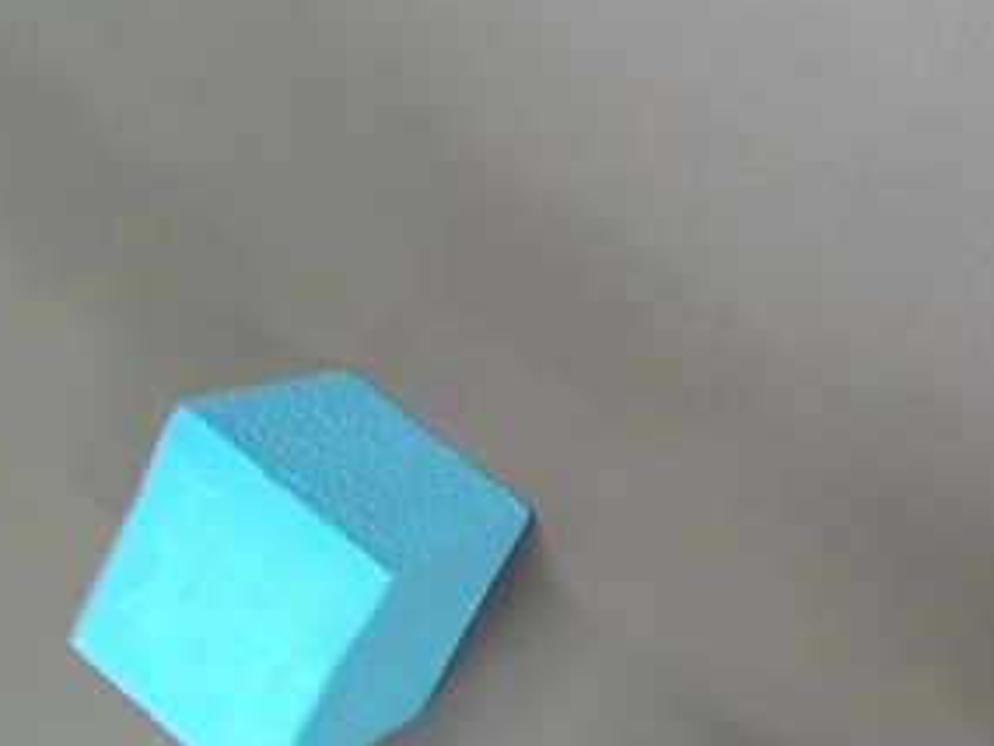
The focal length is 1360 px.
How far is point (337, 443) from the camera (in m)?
0.298
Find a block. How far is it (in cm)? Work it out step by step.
Position in the image: (295, 586)
Opposite edges: (167, 731), (407, 416)
Span in pixels = √((407 − 167)² + (731 − 416)²) = 396 px
True span ≈ 8.5 cm
Depth = focal length × true span ÷ span in pixels = 1360 × 8.5 ÷ 396 = 29.2 cm
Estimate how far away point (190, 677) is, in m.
0.281
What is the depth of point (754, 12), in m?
0.289
